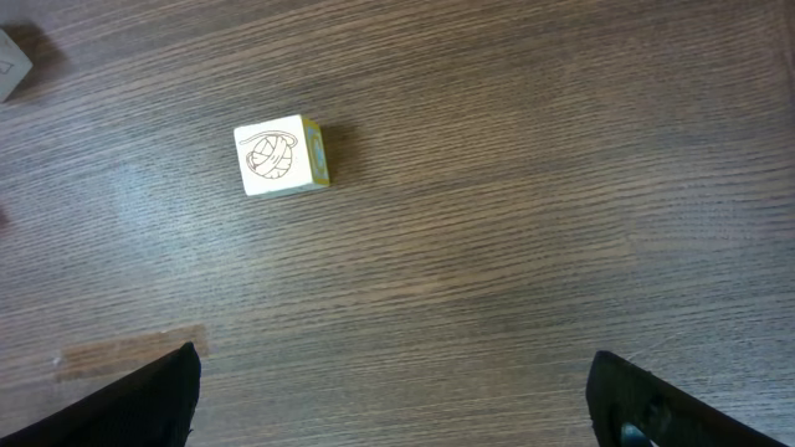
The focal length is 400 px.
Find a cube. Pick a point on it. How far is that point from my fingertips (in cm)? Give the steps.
Where the fingertips would meet: pixel (392, 370), depth: about 9.5 cm
Cube: pixel (280, 143), depth: about 16.8 cm
Ahead = object depth - fingertip depth = 16.8 - 9.5 = 7.3 cm
Right of the fingertips: about -4.7 cm
Down from the fingertips: about -6.8 cm
Total distance = sqrt(ahead^2 + right^2 + down^2) = sqrt(7.3^2 + (-4.7)^2 + (-6.8)^2) = 11.0 cm
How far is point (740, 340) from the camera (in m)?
0.181
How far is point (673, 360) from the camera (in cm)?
18.4
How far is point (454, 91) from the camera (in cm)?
19.0
